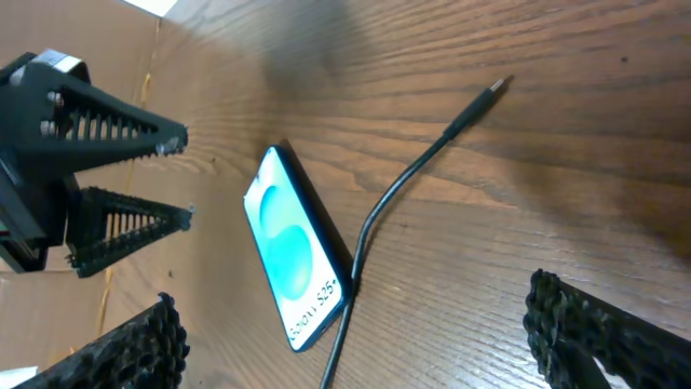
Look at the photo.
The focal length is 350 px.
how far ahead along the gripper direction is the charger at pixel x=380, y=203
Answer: 114 mm
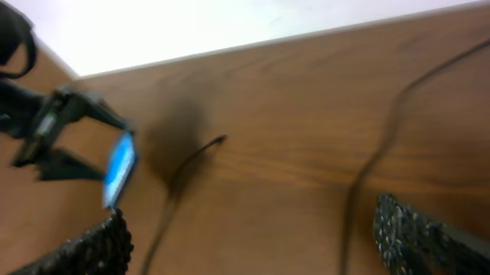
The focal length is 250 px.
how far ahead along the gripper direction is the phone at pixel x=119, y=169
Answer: 152 mm
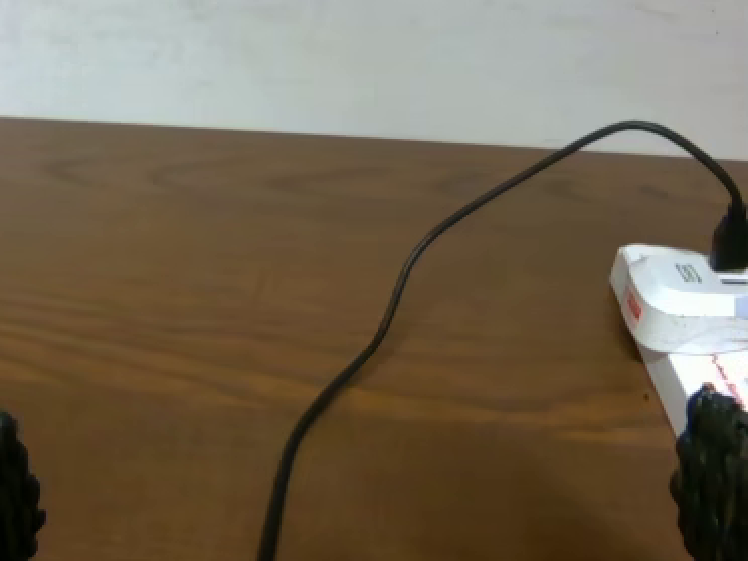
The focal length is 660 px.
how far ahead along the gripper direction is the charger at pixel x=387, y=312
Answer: 266 mm
